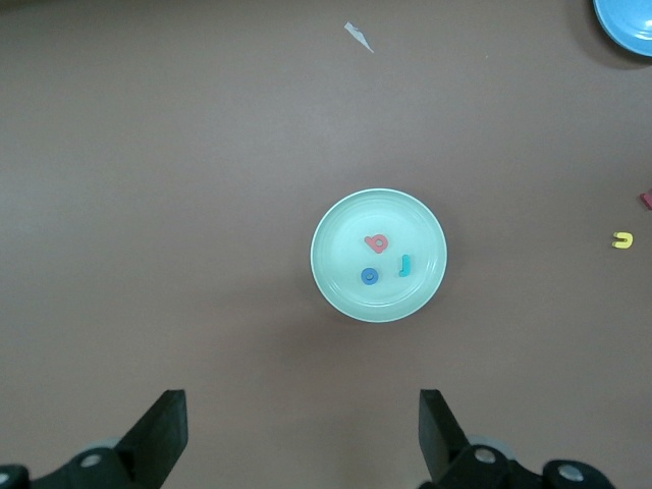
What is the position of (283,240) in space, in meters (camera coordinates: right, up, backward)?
(-0.069, 0.012, -0.598)

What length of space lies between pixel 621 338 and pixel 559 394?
129 mm

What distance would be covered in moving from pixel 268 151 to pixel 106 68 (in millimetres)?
260

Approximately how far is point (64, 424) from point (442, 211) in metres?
0.702

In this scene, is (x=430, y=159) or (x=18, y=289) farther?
(x=18, y=289)

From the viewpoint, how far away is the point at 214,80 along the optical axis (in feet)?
1.851

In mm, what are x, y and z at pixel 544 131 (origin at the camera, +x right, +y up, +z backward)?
(312, 169, -567)

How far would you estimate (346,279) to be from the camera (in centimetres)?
59.8

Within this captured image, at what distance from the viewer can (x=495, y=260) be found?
0.596m

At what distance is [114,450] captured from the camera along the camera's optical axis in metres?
0.112

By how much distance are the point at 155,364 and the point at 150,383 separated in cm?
3.5

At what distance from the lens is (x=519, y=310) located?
60.7 centimetres

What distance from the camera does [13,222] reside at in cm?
60.0

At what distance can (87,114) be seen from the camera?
57.4 centimetres

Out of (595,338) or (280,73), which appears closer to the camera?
(280,73)

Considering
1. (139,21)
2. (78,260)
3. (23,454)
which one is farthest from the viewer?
(23,454)

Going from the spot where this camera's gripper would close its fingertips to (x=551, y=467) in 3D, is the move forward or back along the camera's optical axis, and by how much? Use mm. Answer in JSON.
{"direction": "back", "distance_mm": 66}

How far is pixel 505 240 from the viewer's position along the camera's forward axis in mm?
592

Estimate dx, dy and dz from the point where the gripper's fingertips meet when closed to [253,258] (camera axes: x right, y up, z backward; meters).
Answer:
(-0.105, 0.048, -0.438)

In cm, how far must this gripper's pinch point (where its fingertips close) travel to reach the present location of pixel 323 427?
52.9

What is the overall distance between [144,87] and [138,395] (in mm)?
481

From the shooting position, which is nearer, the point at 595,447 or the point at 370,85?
the point at 370,85

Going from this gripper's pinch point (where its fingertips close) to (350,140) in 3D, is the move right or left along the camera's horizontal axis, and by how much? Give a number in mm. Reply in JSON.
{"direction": "right", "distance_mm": 42}

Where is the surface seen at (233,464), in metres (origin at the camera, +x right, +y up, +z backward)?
(-0.159, -0.359, -0.655)

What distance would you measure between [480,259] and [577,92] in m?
0.273

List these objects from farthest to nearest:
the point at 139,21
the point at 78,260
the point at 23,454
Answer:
the point at 23,454, the point at 78,260, the point at 139,21

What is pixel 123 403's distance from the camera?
2.105ft
